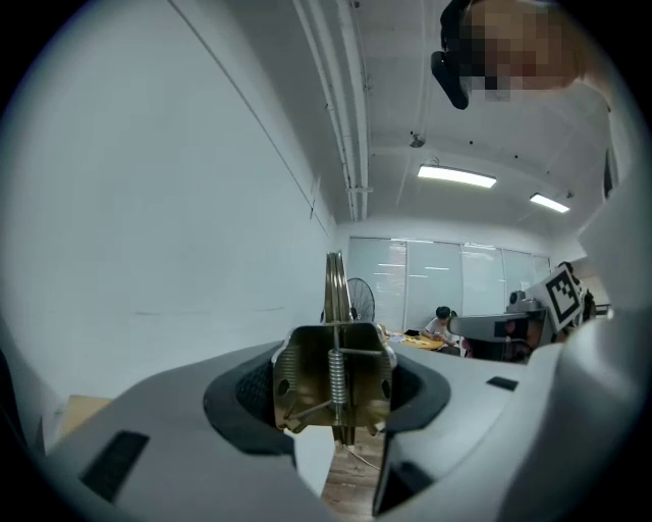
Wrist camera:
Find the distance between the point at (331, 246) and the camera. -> Around 253.2 cm.
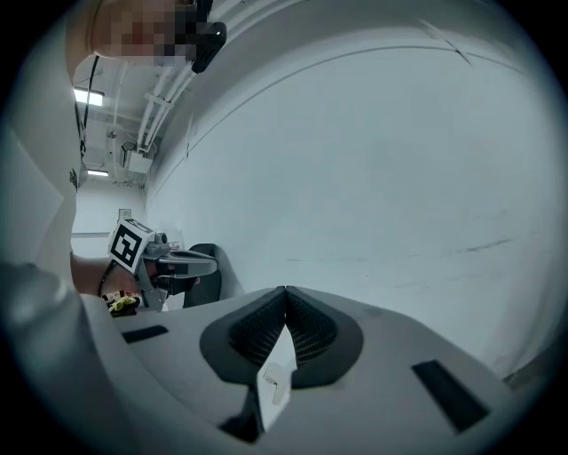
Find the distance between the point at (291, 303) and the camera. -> Around 9.5 cm.
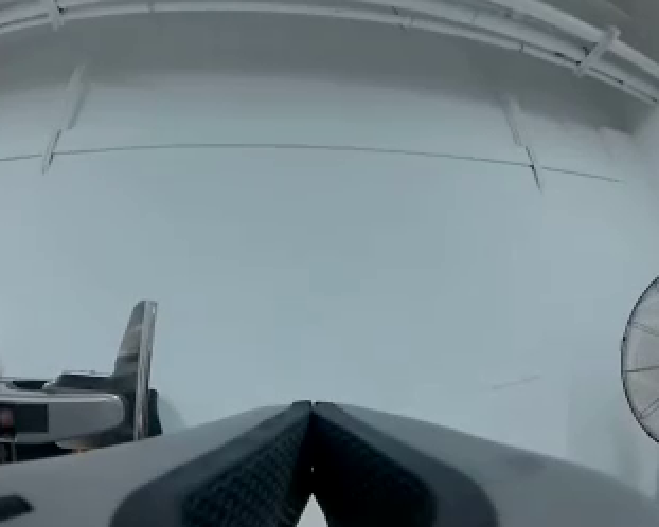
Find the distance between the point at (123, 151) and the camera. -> Around 115.8 cm.
